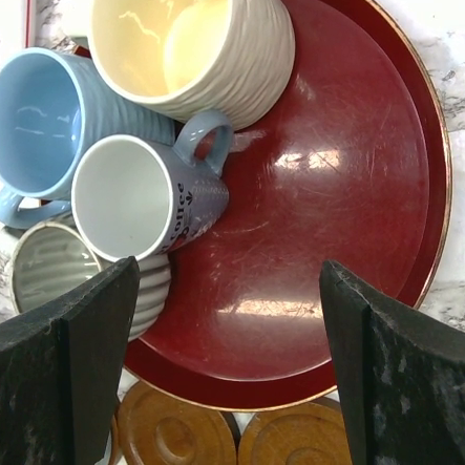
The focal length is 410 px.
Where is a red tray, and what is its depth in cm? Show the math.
Location: (339, 176)
Opposite edges: (250, 409), (375, 3)
Apparent size = sqrt((375 - 250)**2 + (409 - 3)**2) = 425 px
Real size ~ 25.9 cm
Distance = focal length * real size / apparent size = 410 * 25.9 / 425 = 25.0 cm
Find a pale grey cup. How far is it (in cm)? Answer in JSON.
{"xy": [53, 259], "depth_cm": 30.3}
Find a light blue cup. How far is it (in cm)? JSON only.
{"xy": [49, 105], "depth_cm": 29.6}
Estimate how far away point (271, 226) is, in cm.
28.2
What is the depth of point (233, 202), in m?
0.29
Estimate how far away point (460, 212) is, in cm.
23.7
